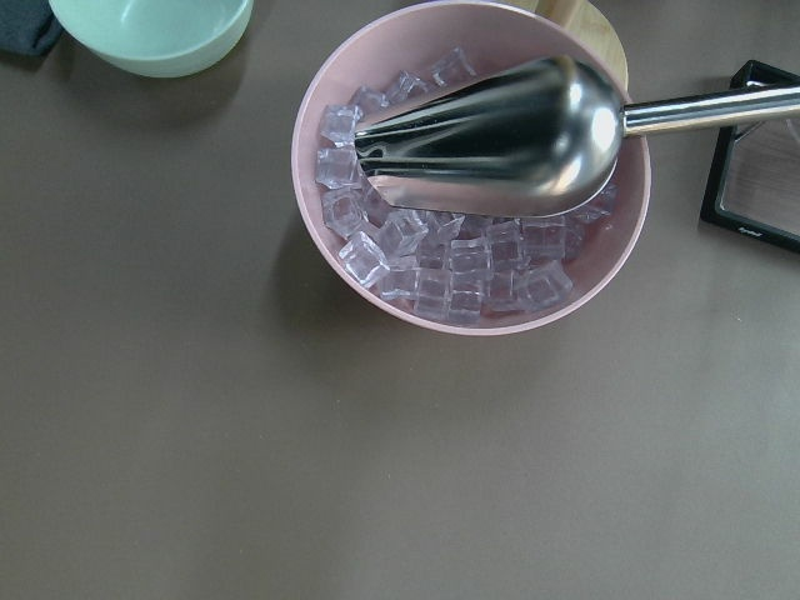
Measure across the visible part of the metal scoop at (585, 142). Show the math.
Real size ~ 7.5 cm
Endpoints: (558, 57), (600, 189)
Size in the image = sqrt((600 - 558)**2 + (189 - 57)**2) = 139 px
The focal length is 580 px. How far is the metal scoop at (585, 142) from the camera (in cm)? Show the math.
Depth = focal length * real size / size in the image = 580 * 7.5 / 139 = 31.3 cm
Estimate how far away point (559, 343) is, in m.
0.394
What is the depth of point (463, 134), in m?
0.319
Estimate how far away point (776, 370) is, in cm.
39.9
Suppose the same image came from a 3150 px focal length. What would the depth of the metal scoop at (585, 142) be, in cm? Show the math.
Depth = focal length * real size / size in the image = 3150 * 7.5 / 139 = 170.0 cm
